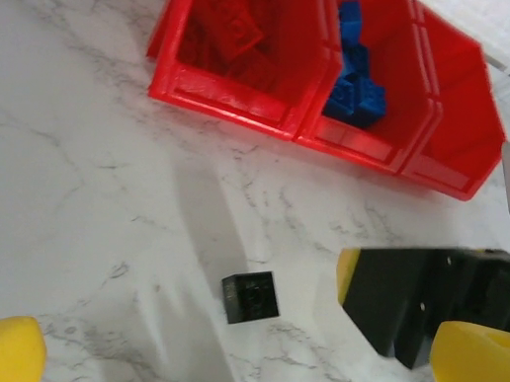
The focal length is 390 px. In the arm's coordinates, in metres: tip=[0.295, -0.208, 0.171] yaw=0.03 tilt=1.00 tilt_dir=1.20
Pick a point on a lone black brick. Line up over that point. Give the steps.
Lone black brick: at (250, 296)
Going straight down, the gripper lands at: (97, 354)
Offset right in the image ≈ 0.089 m
Offset up in the image ≈ 0.039 m
Image right, in the arm's axes = (cos(yaw), sin(yaw)) = (cos(0.03), sin(0.03)) = (1.000, 0.030)
Image up, in the arm's axes = (-sin(yaw), cos(yaw)) = (-0.030, 1.000)
Move = offset right × image right + offset up × image up = 0.089 × (1.000, 0.030) + 0.039 × (-0.030, 1.000) = (0.088, 0.042) m
New position = tip + move = (0.295, -0.208) + (0.088, 0.042) = (0.383, -0.166) m
Distance to move = √(0.088² + 0.042²) = 0.098 m
Already lined up (within 0.02 m)? 0.098 ≥ 0.02, so no
